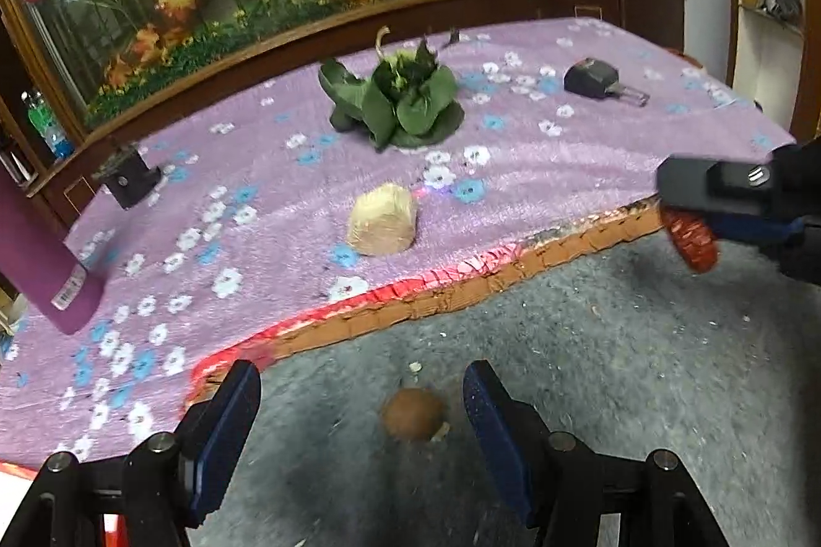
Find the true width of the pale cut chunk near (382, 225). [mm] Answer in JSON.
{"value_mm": 40}

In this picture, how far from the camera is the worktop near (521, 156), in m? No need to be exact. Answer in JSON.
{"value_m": 0.25}

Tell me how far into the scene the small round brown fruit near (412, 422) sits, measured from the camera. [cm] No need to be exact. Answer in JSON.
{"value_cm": 14}

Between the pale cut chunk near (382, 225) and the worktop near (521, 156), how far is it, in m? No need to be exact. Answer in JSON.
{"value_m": 0.13}

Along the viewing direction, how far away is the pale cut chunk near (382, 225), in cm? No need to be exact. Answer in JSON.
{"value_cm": 21}

